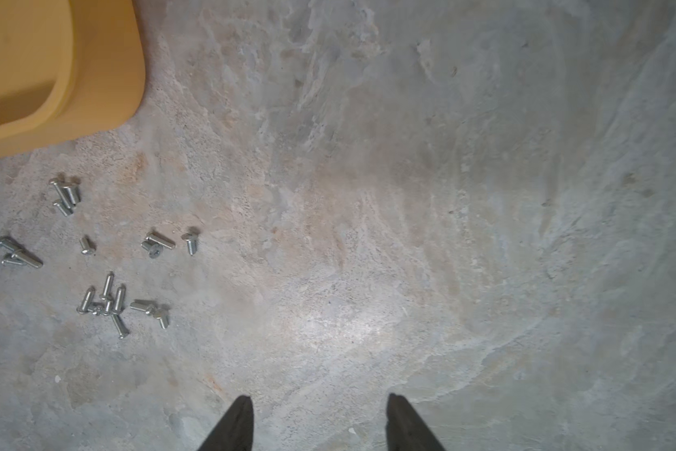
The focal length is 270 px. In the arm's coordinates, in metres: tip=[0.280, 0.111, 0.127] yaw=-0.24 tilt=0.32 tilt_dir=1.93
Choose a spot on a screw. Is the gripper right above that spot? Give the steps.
Screw: pixel (54, 182)
Spot straight below the gripper: (349, 291)
Gap right in the image ≈ -0.244 m
Gap up in the image ≈ 0.074 m
Image right, in the arm's axes = (cos(yaw), sin(yaw)) = (cos(-0.24), sin(-0.24)) = (0.971, -0.238)
Image up, in the arm's axes = (-sin(yaw), cos(yaw)) = (0.238, 0.971)
Move = gap right · image right + gap up · image up = -0.244 · (0.971, -0.238) + 0.074 · (0.238, 0.971) = (-0.219, 0.130) m
Target = tip + move = (0.280, 0.111) + (-0.219, 0.130) = (0.061, 0.241) m
Length of the move = √((-0.219)² + 0.130²) = 0.255 m
Lined up (within 0.02 m)? 0.255 ≥ 0.02, so no
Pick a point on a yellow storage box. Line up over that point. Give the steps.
Yellow storage box: pixel (43, 62)
Spot straight below the gripper: (349, 291)
Gap right in the image ≈ -0.233 m
Gap up in the image ≈ 0.156 m
Image right, in the arm's axes = (cos(yaw), sin(yaw)) = (cos(-0.24), sin(-0.24)) = (0.971, -0.238)
Image up, in the arm's axes = (-sin(yaw), cos(yaw)) = (0.238, 0.971)
Move = gap right · image right + gap up · image up = -0.233 · (0.971, -0.238) + 0.156 · (0.238, 0.971) = (-0.189, 0.207) m
Target = tip + move = (0.280, 0.111) + (-0.189, 0.207) = (0.091, 0.318) m
Length of the move = √((-0.189)² + 0.207²) = 0.280 m
Lined up to begin with (within 0.02 m)? 0.280 ≥ 0.02, so no
